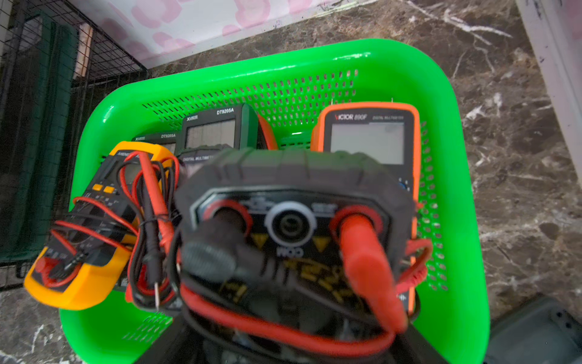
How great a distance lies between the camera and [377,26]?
0.922ft

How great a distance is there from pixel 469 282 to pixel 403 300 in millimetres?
44

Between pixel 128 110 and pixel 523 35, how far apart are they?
47.6cm

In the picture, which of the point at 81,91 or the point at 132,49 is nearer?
the point at 81,91

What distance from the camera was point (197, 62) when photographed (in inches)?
13.18

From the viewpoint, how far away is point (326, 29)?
297 millimetres

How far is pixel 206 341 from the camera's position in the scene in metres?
0.062

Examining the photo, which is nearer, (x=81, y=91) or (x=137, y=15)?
(x=81, y=91)

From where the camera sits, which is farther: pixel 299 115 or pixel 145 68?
pixel 145 68

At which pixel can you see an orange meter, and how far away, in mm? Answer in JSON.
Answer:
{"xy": [369, 142], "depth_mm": 162}

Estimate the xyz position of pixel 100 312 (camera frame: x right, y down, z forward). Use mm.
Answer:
(-199, 128, 215)

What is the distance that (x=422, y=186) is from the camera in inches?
6.90

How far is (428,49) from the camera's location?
0.263 m

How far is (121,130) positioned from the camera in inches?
9.72

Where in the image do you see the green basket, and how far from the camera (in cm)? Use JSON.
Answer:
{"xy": [283, 63], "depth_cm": 19.1}

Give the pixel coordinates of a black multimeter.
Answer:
(292, 220)

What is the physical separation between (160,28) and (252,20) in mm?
150

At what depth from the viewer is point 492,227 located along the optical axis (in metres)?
0.222

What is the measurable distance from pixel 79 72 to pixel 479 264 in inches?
17.72

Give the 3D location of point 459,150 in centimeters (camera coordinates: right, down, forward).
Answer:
(12.7, -2.2, 15.0)
